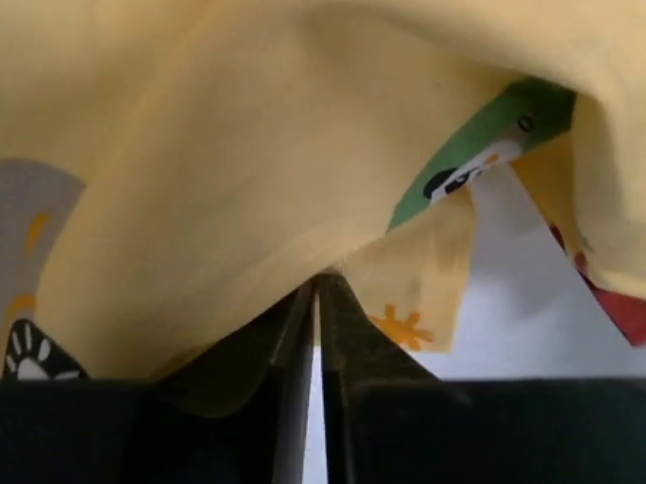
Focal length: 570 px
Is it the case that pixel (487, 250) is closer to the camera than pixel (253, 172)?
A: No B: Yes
A

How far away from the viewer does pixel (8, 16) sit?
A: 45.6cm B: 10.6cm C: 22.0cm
B

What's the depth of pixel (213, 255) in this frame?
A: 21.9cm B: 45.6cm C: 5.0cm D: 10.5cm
D

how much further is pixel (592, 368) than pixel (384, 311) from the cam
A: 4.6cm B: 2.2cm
A

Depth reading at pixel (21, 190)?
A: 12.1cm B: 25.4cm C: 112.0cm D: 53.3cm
A

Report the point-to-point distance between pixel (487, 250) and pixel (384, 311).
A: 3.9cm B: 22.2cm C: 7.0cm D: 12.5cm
A

